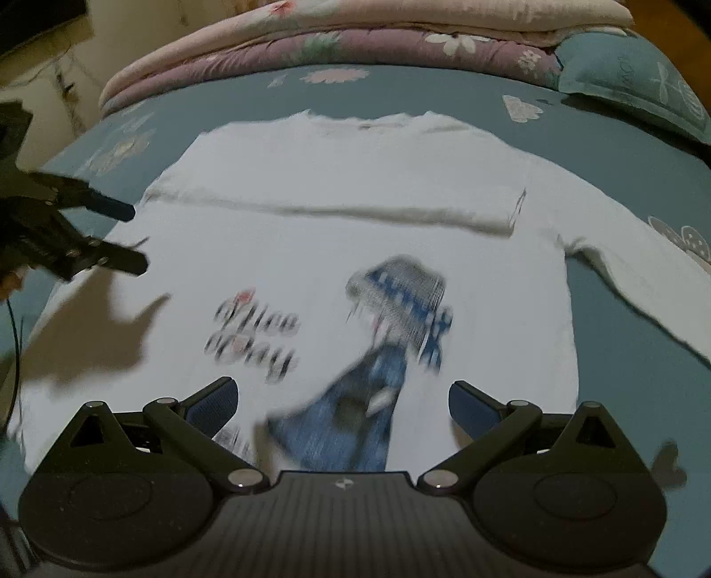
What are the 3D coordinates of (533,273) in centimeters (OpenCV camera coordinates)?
(13.5, -2.3, 20.7)

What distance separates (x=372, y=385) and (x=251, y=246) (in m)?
0.154

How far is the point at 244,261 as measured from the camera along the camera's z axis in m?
0.253

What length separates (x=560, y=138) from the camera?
349 millimetres

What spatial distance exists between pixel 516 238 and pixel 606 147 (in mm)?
341

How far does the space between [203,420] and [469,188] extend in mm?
274

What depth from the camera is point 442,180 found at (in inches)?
11.03

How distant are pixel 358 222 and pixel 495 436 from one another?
8.59 inches

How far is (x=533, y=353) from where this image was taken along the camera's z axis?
174 millimetres

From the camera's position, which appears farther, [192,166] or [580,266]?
[192,166]

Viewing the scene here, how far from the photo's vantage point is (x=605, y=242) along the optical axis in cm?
21.1

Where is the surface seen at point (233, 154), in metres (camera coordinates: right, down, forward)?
(-0.138, -0.191, 0.373)

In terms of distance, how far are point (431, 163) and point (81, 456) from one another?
343 mm

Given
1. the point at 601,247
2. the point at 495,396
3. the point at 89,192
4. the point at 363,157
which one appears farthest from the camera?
the point at 363,157

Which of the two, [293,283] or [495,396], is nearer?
[495,396]

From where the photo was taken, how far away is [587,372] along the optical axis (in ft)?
0.528

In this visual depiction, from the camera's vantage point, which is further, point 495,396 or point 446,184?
point 446,184

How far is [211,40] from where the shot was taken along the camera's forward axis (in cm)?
70.7

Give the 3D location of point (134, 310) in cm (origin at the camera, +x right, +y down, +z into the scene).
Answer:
(-17.2, 0.3, 23.6)

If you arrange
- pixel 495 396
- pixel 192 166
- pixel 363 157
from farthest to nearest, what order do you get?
pixel 192 166 > pixel 363 157 > pixel 495 396

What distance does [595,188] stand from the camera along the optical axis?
0.263 m

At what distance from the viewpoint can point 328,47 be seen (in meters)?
0.646

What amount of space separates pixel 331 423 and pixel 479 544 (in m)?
0.135
